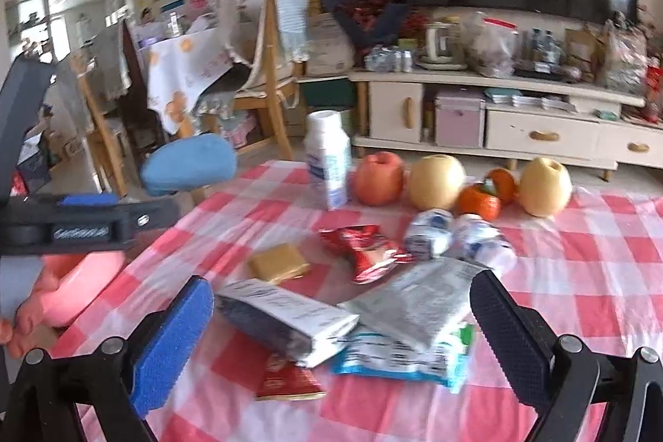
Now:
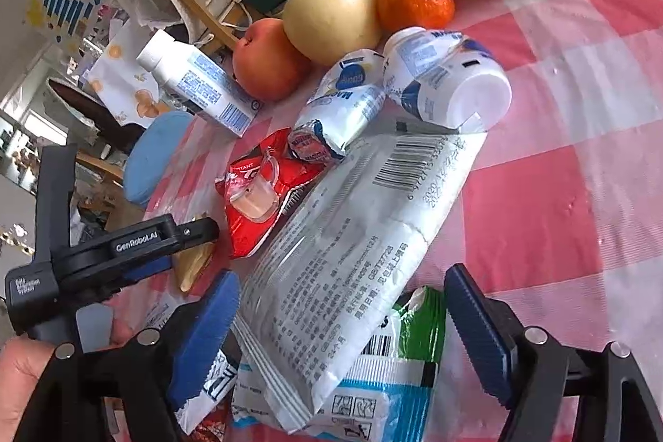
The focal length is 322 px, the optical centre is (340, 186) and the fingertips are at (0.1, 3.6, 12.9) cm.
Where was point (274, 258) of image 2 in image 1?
[396, 287]
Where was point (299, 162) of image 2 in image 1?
[405, 250]
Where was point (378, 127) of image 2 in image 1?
[449, 254]
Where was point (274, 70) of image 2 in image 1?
[384, 190]
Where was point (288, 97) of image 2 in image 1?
[378, 208]
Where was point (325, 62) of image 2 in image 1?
[419, 205]
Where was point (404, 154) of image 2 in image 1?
[469, 269]
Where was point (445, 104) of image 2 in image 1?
[491, 257]
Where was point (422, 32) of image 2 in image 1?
[483, 220]
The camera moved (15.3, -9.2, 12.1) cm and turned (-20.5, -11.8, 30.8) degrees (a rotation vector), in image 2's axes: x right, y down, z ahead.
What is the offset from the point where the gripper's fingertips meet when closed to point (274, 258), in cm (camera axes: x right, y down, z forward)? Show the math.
In image 1: (396, 287)
Lens distortion: small
With the camera's turn undone = (396, 287) rotated by (20.5, 11.8, -30.8) degrees = (479, 114)
Shift in x = 479 − 274 = 205 px
Pixels from centre = 479 − 340 = 139 px
Depth = (focal length × move right − pixels from centre × move ahead) ÷ shift = (322 × 15.3 − 139 × 12.1) ÷ 205 = (4926.6 − 1681.9) ÷ 205 = 3244.7 ÷ 205 = 15.8 cm
Right of the camera ≈ -3.4 cm
Down from the camera ≈ 3.7 cm
Offset = (right, down, depth) − fingertips = (-3.4, 3.7, 15.8) − (0.1, 3.6, 12.9) = (-3.5, 0.1, 2.9) cm
If I closed now, would that point be between the fingertips? no
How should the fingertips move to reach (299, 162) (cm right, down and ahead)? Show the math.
In image 1: (405, 250)
Lens distortion: small
With the camera's turn undone = (405, 250) rotated by (20.5, 11.8, -30.8) degrees = (471, 74)
Shift in x = 471 − 299 = 172 px
Pixels from centre = 471 − 340 = 131 px
Depth = (focal length × move right − pixels from centre × move ahead) ÷ shift = (322 × 15.3 − 131 × 12.1) ÷ 172 = (4926.6 − 1585.1) ÷ 172 = 3341.5 ÷ 172 = 19.4 cm
Right of the camera = (x − centre x) × depth ÷ focal length = (299 − 340) × 19.4 ÷ 322 = -2.5 cm
Down from the camera = (y − centre y) × depth ÷ focal length = (162 − 186) × 19.4 ÷ 322 = -1.4 cm
Offset = (right, down, depth) − fingertips = (-2.5, -1.4, 19.4) − (0.1, 3.6, 12.9) = (-2.6, -5.0, 6.5) cm
If I closed now, would that point be between the fingertips? no
